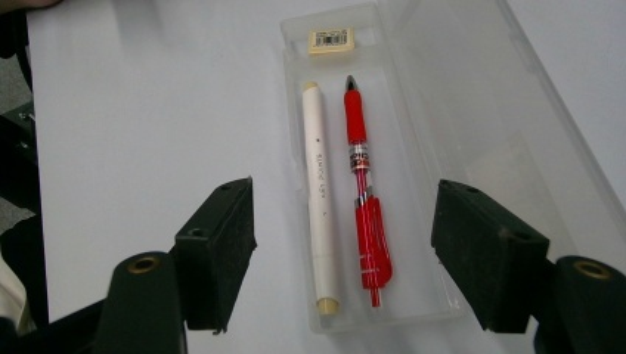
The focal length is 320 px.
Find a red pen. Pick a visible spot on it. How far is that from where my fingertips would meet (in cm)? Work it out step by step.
Where the fingertips would meet: pixel (338, 195), depth ≈ 11.2 cm
Red pen: pixel (377, 270), depth ≈ 16.4 cm
Ahead = object depth - fingertip depth = 16.4 - 11.2 = 5.2 cm
Right of the fingertips ≈ 2.4 cm
Down from the fingertips ≈ 4.2 cm
Total distance = √(ahead² + right² + down²) = √(5.2² + 2.4² + 4.2²) = 7.1 cm
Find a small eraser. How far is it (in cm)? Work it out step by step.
Position in the image: (329, 40)
Edge pixels: (309, 43), (353, 38)
Apparent size = √((353 - 309)² + (43 - 38)²) = 44 px
Physical size ≈ 3.2 cm
Distance = focal length × physical size / apparent size = 320 × 3.2 / 44 = 23.3 cm
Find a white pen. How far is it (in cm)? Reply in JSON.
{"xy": [321, 210], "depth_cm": 17.8}
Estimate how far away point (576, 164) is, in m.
0.18
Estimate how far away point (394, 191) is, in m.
0.19
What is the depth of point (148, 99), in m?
0.25
